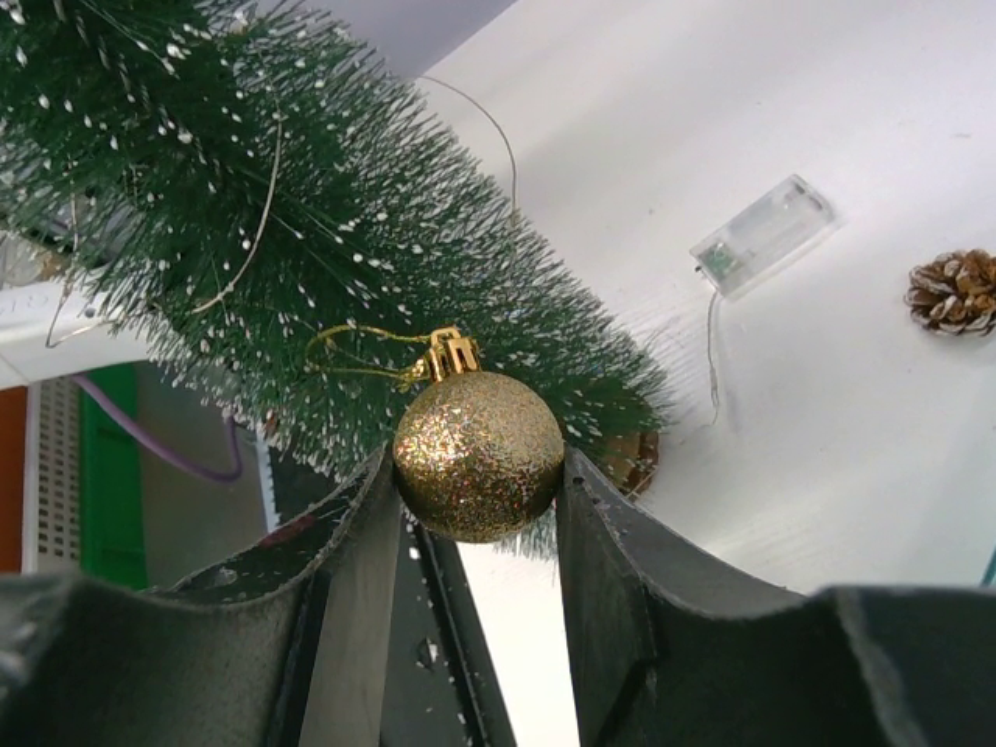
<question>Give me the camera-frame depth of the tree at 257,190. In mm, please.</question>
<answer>~132 mm</answer>
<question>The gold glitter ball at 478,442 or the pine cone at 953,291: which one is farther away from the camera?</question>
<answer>the pine cone</answer>
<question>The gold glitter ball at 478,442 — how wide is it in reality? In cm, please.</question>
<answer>~3.5 cm</answer>
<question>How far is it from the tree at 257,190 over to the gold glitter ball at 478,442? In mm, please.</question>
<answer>~73 mm</answer>
